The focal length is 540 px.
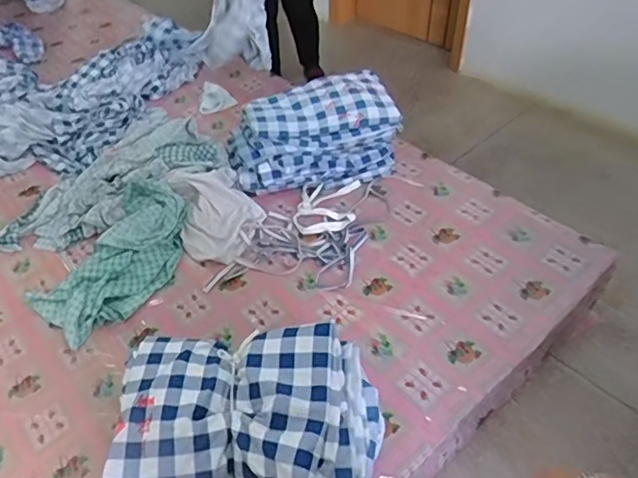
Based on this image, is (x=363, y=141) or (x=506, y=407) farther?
(x=363, y=141)

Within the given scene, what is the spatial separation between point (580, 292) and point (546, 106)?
51.71 inches

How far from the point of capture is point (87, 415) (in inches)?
49.78

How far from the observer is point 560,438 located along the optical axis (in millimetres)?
1495

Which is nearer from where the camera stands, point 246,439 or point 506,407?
point 246,439

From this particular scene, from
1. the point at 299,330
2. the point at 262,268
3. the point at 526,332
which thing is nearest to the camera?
the point at 299,330

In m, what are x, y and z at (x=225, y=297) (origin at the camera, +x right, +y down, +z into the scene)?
(-0.270, 0.167, 1.524)

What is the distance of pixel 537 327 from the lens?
143.9 centimetres

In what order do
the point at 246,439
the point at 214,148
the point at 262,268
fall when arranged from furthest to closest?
1. the point at 214,148
2. the point at 262,268
3. the point at 246,439

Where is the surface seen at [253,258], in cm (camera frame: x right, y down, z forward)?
(-20.0, 5.9, 159.8)

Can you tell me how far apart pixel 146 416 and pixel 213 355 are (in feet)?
0.605

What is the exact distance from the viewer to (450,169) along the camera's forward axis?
1.842m

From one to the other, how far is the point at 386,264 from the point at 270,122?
1.945ft

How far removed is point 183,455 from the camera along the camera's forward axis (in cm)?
98.3

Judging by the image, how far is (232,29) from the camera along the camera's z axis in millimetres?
2183

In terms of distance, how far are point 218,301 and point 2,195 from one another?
1004 mm

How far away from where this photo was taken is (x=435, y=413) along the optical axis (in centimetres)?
127.6

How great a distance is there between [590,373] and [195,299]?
44.80 inches

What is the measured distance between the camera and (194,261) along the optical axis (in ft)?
5.237

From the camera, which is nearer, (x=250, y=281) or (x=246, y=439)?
(x=246, y=439)

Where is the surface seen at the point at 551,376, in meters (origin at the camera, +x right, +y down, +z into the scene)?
(0.649, 0.390, 1.598)

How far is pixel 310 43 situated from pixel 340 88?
897mm

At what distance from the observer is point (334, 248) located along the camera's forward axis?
1625mm
